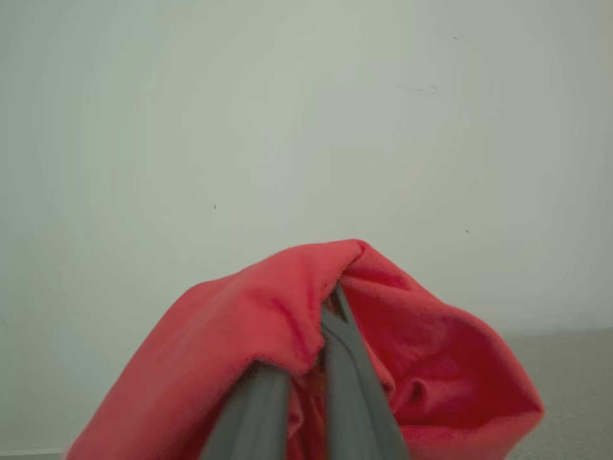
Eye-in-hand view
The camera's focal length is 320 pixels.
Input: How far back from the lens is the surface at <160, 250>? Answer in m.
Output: 0.605 m
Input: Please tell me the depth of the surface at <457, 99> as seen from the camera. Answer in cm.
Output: 64.6 cm
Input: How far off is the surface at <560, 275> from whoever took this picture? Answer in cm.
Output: 74.0 cm
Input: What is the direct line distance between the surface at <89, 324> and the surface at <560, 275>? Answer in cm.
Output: 107.9 cm
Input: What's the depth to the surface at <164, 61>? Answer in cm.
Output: 56.3 cm
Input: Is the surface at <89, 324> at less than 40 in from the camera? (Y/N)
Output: Y
